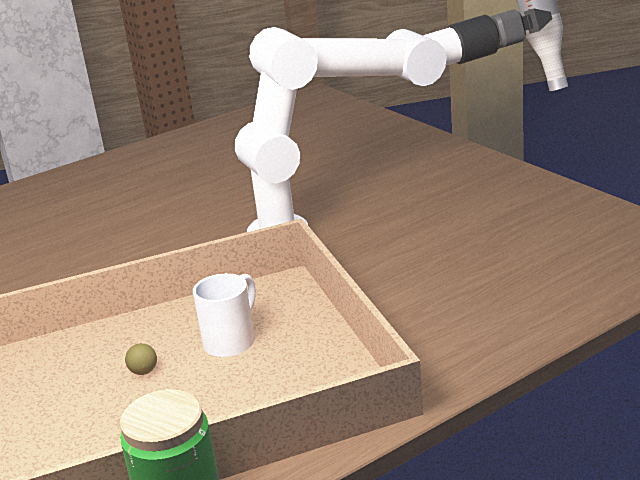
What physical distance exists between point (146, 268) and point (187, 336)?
0.12 metres

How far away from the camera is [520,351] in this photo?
1191mm

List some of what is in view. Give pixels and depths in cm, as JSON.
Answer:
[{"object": "ball", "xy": [141, 359], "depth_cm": 120.0}, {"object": "jar", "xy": [167, 438], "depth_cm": 89.1}]

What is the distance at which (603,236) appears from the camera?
142.2cm

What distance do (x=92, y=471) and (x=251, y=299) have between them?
0.38 metres

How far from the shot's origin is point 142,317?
1346 mm

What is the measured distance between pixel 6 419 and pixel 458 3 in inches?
90.77

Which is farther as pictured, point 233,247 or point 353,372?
point 233,247

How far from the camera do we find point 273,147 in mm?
1382

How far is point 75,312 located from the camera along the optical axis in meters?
1.33

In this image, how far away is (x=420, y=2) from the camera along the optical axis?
4.00 meters

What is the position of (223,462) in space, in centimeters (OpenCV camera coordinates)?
(-10.3, 23.7, 103.3)

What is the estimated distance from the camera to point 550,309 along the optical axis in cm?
126.6

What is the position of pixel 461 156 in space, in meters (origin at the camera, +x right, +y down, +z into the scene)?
(0.252, -0.149, 1.728)

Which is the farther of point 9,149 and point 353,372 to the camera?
point 9,149

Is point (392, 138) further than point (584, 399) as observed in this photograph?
No

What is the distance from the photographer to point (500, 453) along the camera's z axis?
85.71 inches

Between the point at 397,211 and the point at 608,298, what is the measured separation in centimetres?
40.2
